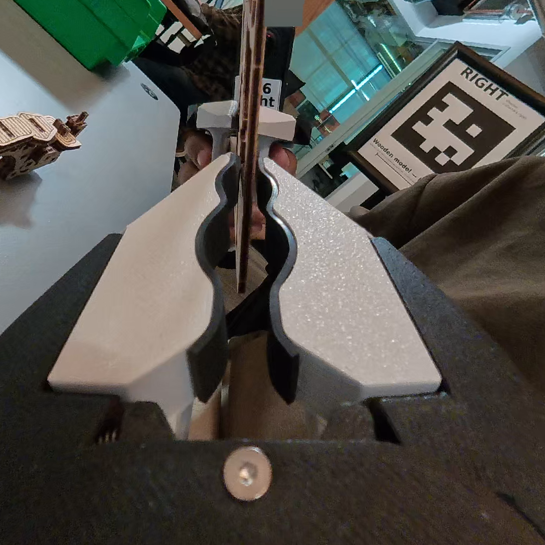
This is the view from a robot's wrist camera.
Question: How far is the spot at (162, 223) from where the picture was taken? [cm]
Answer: approximately 9.7 centimeters

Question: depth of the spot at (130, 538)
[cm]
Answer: approximately 5.1 centimeters

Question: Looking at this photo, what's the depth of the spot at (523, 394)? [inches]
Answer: approximately 2.8 inches

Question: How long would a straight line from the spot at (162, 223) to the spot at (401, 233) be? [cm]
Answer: approximately 38.9 centimeters

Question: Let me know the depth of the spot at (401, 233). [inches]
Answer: approximately 17.6 inches

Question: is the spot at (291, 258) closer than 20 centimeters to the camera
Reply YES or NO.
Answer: YES

